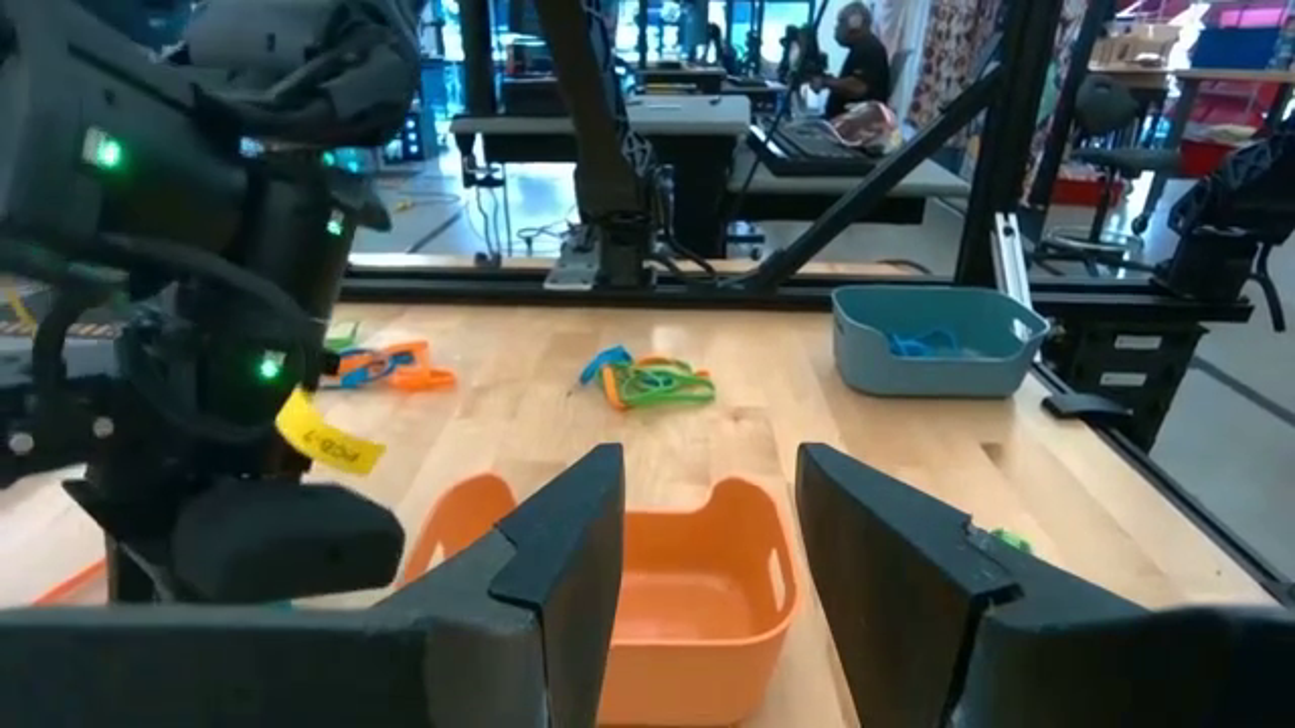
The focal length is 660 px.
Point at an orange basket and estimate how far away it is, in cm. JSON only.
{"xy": [709, 577], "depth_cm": 32.7}
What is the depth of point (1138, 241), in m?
3.483
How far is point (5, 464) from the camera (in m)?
0.187
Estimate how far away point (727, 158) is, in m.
0.995
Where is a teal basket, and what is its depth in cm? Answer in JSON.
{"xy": [927, 340], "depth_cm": 57.5}
